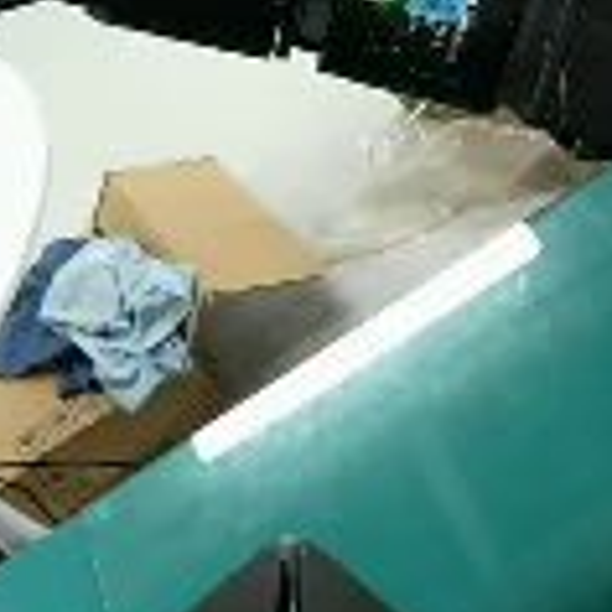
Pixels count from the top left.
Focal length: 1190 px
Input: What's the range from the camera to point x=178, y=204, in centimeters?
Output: 197.8 centimeters
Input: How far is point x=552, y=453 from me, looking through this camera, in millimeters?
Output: 624 millimeters
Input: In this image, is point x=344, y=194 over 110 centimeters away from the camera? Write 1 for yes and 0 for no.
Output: 1
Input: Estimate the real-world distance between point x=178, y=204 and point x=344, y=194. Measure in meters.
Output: 0.300 meters
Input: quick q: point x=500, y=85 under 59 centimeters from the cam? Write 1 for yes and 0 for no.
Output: 1
